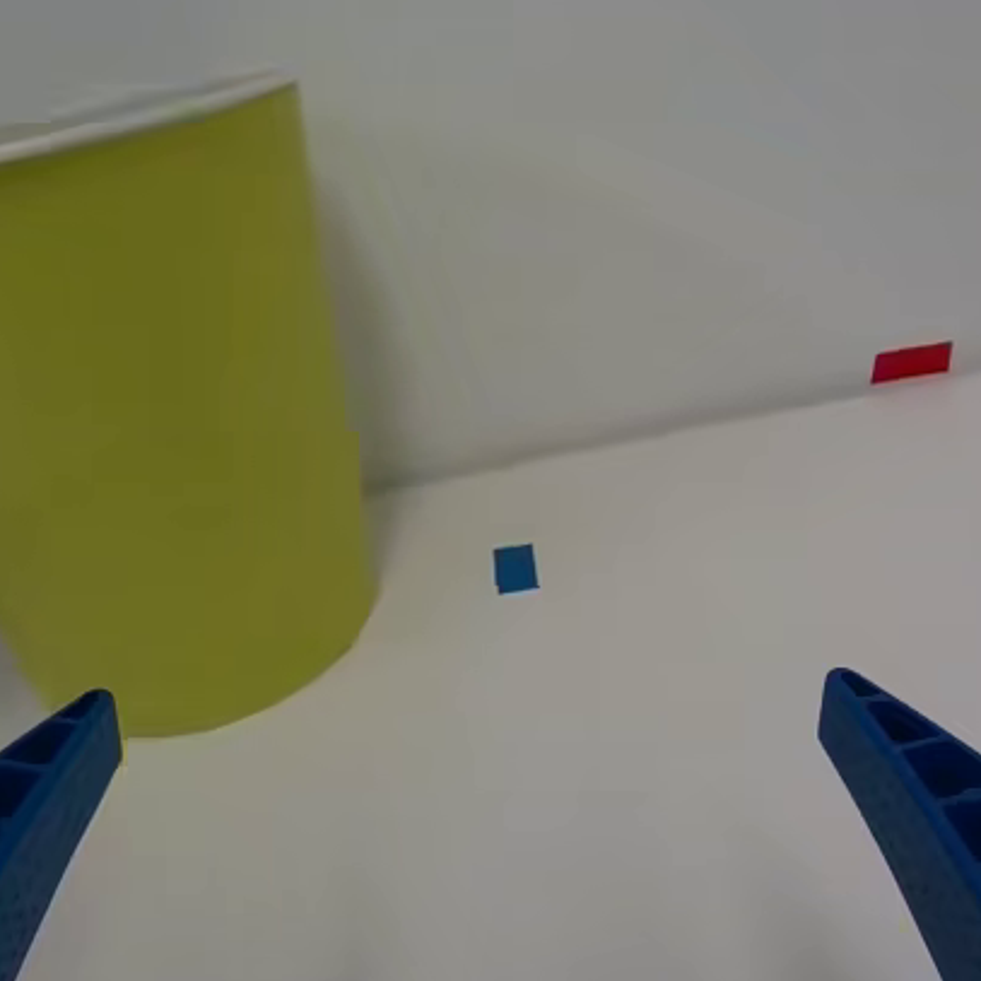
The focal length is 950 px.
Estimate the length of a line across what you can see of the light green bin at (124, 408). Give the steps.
True size ≈ 28.1 cm
Opposite edges: (69, 115), (175, 733)
Size in the image = √((175 - 69)² + (733 - 115)²) = 627 px
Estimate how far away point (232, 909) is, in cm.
29.8
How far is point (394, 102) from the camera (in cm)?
44.4
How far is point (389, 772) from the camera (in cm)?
34.0
